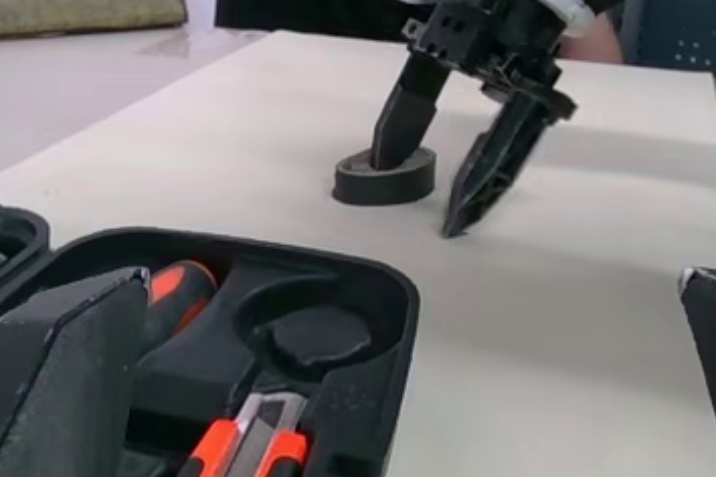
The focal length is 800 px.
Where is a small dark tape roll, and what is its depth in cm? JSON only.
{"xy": [359, 182], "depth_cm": 39.4}
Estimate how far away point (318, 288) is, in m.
0.289
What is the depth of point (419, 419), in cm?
25.1
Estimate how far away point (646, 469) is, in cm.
23.1
